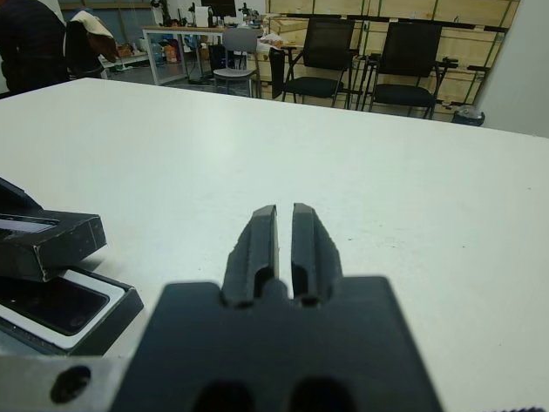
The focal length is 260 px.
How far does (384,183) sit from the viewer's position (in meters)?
0.316

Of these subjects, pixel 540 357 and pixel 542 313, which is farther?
pixel 542 313

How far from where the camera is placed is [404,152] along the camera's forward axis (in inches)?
15.12

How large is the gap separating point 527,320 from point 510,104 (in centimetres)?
254.5

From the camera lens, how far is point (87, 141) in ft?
1.364

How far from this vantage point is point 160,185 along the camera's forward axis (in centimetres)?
30.9

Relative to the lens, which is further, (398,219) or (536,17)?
(536,17)

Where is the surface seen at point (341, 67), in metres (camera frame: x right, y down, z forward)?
(0.563, -1.165, 2.230)

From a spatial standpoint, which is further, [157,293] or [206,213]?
[206,213]

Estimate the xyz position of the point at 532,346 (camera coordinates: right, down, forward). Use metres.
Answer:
(0.168, 0.091, 0.153)

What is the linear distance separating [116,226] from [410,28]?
2.492 metres

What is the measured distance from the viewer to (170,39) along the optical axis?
146.20 inches

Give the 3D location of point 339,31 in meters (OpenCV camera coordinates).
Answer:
(0.529, -1.415, 2.162)

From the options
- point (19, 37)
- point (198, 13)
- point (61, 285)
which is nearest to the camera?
point (61, 285)

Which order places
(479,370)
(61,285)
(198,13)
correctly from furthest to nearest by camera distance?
(198,13), (61,285), (479,370)

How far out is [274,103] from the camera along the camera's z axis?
58.4cm

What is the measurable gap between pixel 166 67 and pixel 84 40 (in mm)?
2313

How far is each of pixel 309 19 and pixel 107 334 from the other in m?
2.676

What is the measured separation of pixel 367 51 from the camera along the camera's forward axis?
2.314 m

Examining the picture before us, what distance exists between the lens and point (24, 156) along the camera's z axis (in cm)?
37.5

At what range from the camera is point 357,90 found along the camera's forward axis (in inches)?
94.42

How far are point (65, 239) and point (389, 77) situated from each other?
2624 millimetres

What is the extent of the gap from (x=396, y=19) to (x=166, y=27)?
98.68 inches
